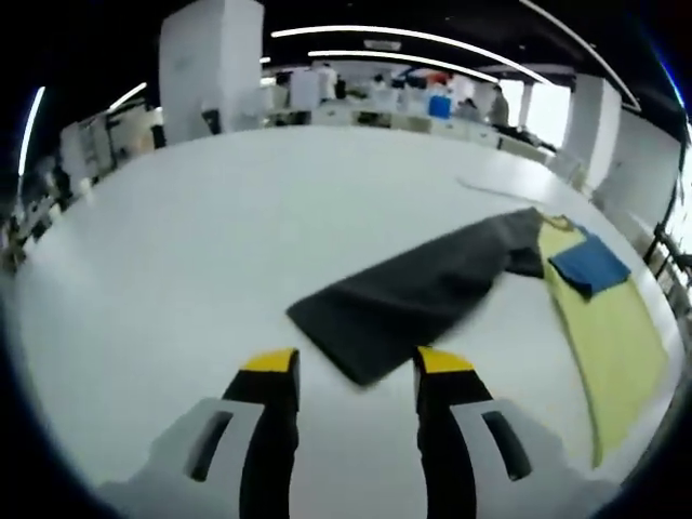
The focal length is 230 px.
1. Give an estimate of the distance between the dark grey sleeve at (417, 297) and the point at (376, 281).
Roughly 3.9 cm
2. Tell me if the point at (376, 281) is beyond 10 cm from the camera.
Yep
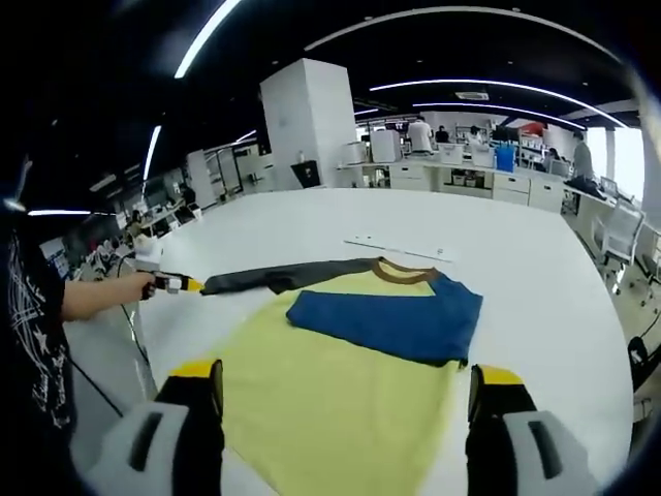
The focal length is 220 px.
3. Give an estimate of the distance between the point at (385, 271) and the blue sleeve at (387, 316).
Roughly 13.1 cm
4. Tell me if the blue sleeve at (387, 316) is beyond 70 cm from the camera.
Nope
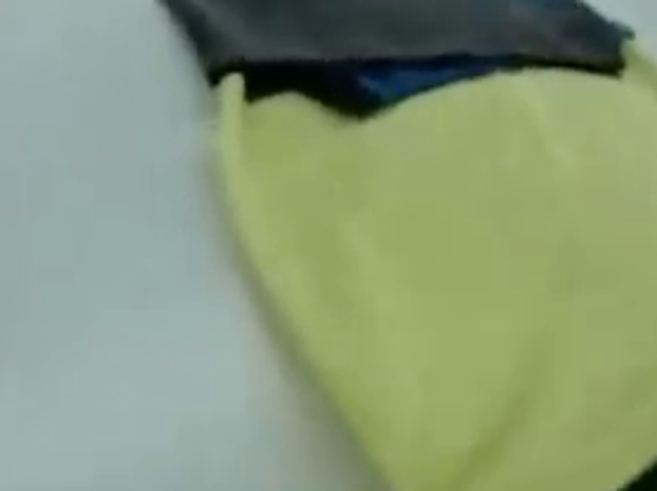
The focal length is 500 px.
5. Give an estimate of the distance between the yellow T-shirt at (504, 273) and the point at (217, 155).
Roughly 13.4 cm
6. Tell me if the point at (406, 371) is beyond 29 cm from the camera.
Nope
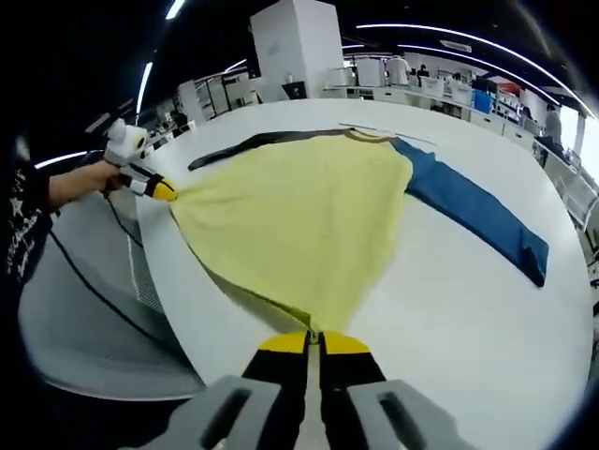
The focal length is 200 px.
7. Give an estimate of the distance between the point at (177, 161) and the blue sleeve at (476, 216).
Roughly 84.0 cm
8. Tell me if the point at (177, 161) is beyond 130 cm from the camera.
Nope
